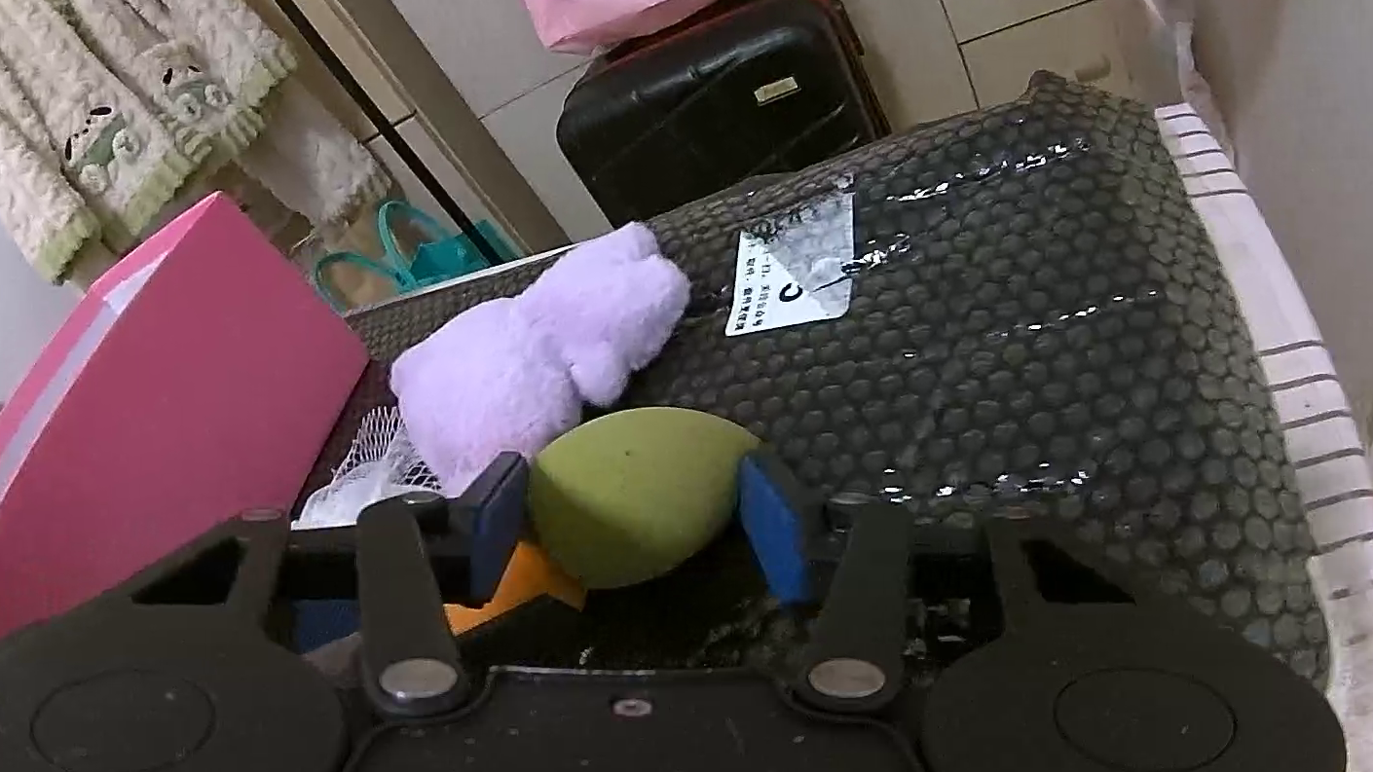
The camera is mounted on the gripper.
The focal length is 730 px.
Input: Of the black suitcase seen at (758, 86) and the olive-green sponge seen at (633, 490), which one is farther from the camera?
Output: The black suitcase
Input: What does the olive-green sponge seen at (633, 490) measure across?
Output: 44 millimetres
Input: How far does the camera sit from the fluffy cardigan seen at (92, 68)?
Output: 831 millimetres
